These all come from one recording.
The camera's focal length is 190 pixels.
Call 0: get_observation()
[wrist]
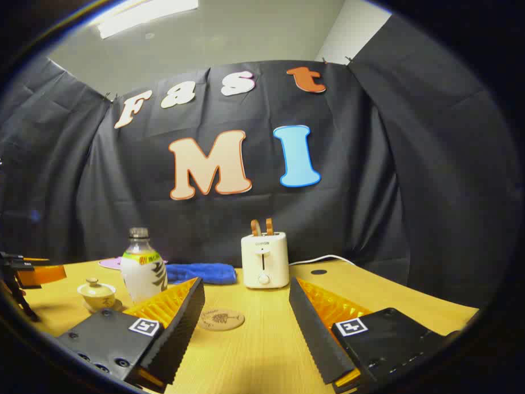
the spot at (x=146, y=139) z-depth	0.729 metres
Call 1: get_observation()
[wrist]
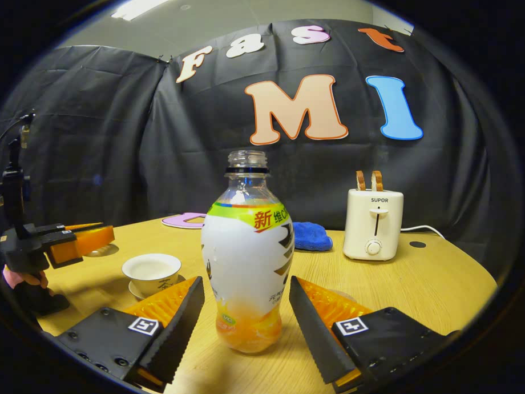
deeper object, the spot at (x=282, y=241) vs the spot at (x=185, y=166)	the spot at (x=185, y=166)
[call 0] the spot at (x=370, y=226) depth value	0.620 metres
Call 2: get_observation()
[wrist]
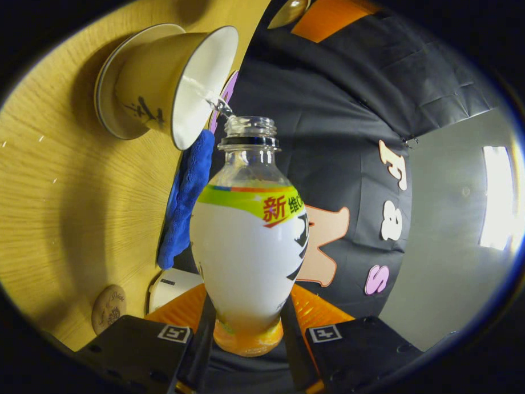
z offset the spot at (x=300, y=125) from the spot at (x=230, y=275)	0.660 metres
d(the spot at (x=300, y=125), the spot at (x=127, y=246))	0.780 metres
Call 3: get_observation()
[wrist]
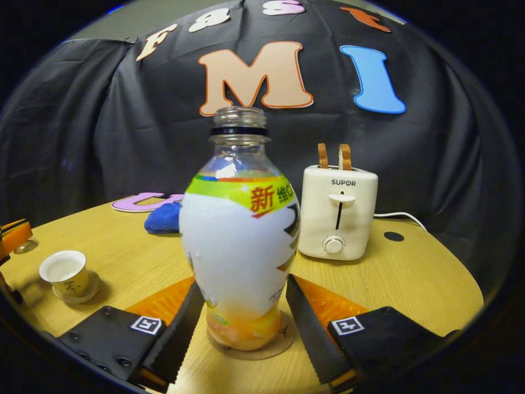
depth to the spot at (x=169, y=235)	0.315 metres
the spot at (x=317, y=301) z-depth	0.093 metres
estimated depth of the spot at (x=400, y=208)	0.382 metres
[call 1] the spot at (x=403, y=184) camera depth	0.529 metres
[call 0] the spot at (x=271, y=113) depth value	0.699 metres
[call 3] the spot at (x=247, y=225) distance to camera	0.067 metres
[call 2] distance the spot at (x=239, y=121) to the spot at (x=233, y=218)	0.057 metres
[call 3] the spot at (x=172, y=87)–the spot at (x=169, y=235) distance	0.612 metres
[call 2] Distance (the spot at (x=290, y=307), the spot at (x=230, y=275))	0.049 metres
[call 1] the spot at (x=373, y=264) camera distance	0.348 metres
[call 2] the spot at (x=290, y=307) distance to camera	0.091 metres
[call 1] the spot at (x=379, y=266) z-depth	0.331 metres
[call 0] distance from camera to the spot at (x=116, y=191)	0.699 metres
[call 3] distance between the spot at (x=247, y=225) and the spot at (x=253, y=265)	0.021 metres
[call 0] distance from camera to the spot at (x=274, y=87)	0.717 metres
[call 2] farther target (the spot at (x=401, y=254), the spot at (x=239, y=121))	the spot at (x=401, y=254)
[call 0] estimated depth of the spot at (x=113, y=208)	0.673 metres
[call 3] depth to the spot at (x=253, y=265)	0.071 metres
